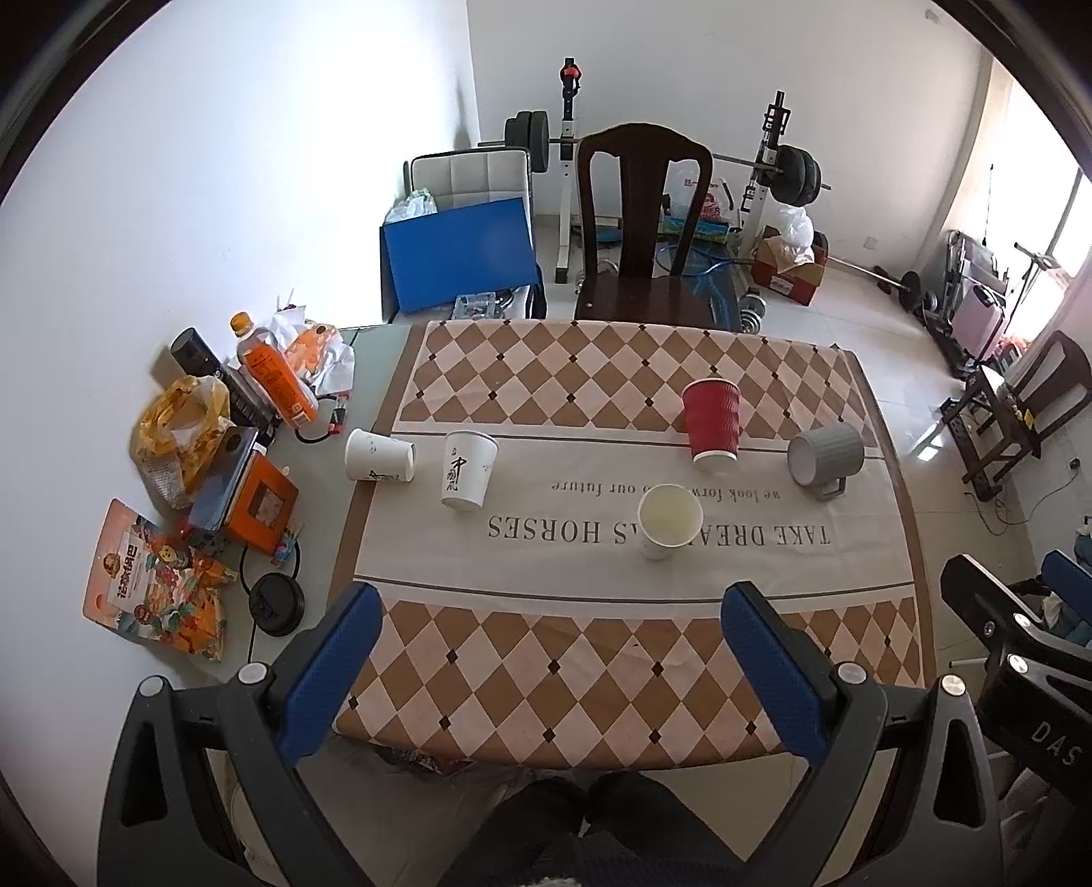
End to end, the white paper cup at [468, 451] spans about 10.2 cm.
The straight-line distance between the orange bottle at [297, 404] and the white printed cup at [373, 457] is 19.9 cm.
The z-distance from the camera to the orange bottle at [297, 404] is 58.4 cm.
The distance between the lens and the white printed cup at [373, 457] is 52.5 cm.
